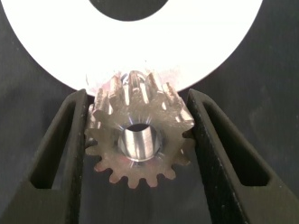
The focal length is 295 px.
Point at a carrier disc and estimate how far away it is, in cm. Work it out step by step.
Location: (132, 16)
Edges: (9, 22), (252, 22)
Apparent span = 252 − 9 = 243 px
Physical span ≈ 12.6 cm
Distance from the camera = focal length × physical span / apparent span = 295 × 12.6 / 243 = 15.3 cm
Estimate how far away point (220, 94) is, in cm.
16.8
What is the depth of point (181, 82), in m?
0.16
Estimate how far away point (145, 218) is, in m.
0.20
